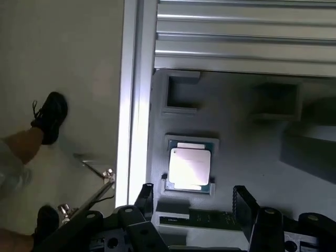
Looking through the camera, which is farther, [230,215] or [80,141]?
[80,141]

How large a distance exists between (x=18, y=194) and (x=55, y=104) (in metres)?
0.52

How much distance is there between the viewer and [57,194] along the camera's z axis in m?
1.07

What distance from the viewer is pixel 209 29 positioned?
223 millimetres

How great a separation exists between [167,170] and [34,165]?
1103 mm

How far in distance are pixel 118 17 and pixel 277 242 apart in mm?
1152

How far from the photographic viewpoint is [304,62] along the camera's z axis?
0.22 m

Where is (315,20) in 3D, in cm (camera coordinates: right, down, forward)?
(15.7, -11.4, 21.7)

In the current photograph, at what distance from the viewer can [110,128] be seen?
3.409 ft

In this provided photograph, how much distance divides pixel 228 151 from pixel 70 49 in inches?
42.36

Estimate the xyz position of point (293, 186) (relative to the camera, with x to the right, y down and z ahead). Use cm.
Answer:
(13.6, 6.3, 22.2)

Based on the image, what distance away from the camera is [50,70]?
104.8cm

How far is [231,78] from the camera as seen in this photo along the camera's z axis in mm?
219

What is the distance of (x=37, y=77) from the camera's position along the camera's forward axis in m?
1.05

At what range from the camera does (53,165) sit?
106.2 centimetres

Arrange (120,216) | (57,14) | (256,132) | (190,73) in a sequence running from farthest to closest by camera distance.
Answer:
1. (57,14)
2. (256,132)
3. (190,73)
4. (120,216)

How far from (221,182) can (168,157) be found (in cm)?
6.4

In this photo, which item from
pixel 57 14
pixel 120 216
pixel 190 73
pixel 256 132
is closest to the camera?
pixel 120 216

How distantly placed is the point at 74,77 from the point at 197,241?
1033 mm

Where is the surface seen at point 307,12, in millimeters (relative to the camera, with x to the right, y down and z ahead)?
(148, -123, 217)

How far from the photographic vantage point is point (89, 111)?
104.3cm

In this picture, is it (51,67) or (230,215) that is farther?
(51,67)
